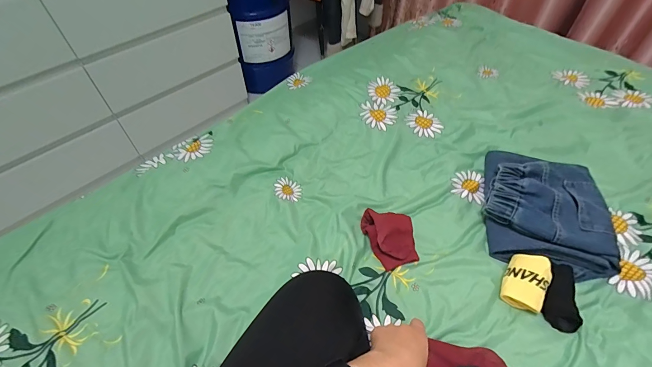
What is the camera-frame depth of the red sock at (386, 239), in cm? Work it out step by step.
Edge pixels: (389, 212), (389, 271)
Real span parallel to the image plane ≈ 11.0 cm
Span in pixels = 271 − 212 = 59 px
Focal length ≈ 320 px
Depth = focal length × real span ÷ span in pixels = 320 × 11.0 ÷ 59 = 59.7 cm
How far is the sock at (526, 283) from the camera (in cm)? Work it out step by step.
Edge pixels: (535, 255), (516, 308)
Real span parallel to the image plane ≈ 9.7 cm
Span in pixels = √((535 − 516)² + (308 − 255)²) = 56 px
Depth = focal length × real span ÷ span in pixels = 320 × 9.7 ÷ 56 = 55.4 cm
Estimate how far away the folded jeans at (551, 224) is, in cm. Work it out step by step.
Edge pixels: (483, 216), (610, 216)
Real span parallel to the image plane ≈ 24.7 cm
Span in pixels = 610 − 483 = 127 px
Depth = focal length × real span ÷ span in pixels = 320 × 24.7 ÷ 127 = 62.2 cm
